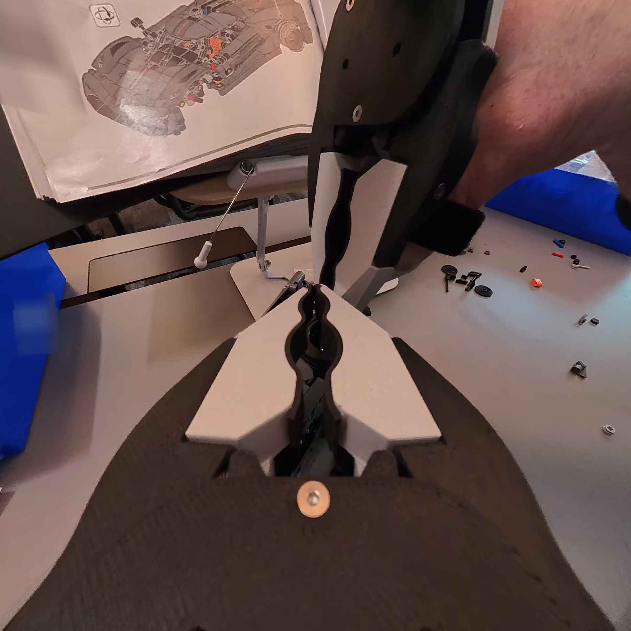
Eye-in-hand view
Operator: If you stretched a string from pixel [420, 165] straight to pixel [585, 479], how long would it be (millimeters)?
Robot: 297 mm
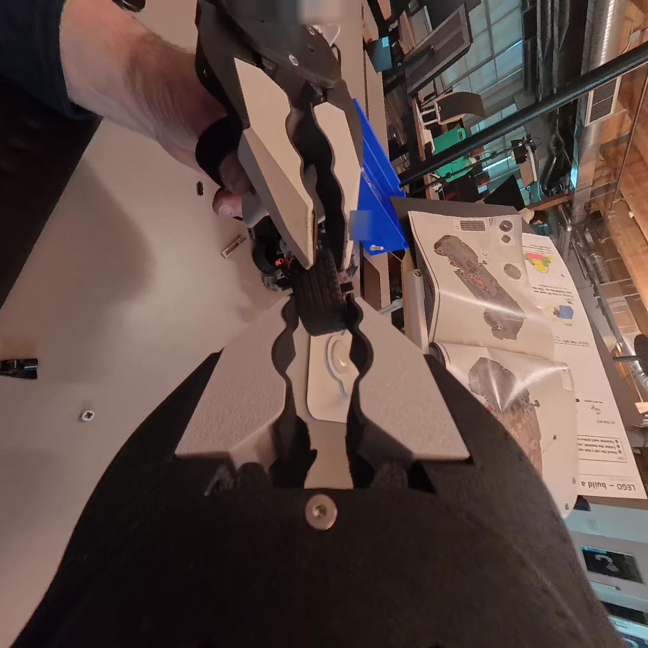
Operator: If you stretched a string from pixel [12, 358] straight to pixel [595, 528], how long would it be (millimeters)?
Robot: 7265 mm
